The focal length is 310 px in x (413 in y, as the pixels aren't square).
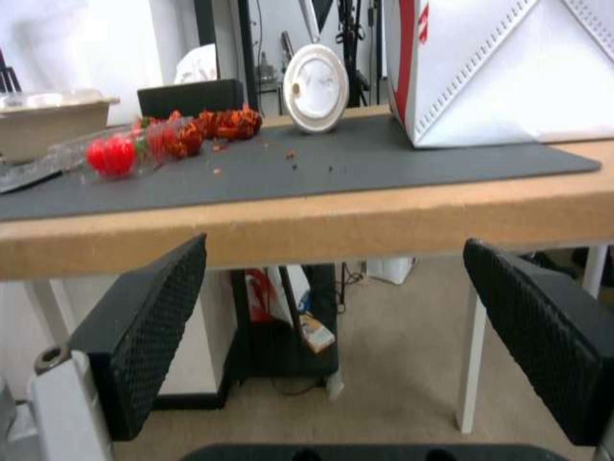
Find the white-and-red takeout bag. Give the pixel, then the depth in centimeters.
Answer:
(504, 70), 24.8 centimeters

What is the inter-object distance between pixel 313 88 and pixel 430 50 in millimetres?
200

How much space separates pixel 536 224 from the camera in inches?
6.47

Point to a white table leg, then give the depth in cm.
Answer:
[471,358], 91.9 cm

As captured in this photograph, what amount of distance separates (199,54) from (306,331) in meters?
0.83

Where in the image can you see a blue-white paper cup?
(316, 87)

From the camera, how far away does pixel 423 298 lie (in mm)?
1515

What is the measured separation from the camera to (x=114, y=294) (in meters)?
0.09

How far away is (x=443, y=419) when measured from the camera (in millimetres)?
990

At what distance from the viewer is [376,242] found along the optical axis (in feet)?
0.58

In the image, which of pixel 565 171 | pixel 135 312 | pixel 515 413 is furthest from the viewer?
pixel 515 413

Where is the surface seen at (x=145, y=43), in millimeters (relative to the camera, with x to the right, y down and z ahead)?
(-411, -352, 779)

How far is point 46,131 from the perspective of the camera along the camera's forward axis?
0.48 metres

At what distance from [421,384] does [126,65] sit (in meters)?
1.18

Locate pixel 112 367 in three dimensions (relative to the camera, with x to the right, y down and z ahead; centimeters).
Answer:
(-4.3, 2.3, 6.8)

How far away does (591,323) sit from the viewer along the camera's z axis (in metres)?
0.08

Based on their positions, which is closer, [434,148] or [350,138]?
[434,148]

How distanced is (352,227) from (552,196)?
0.341 ft

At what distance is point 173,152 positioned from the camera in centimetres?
37.2

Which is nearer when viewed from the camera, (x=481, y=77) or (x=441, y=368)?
(x=481, y=77)
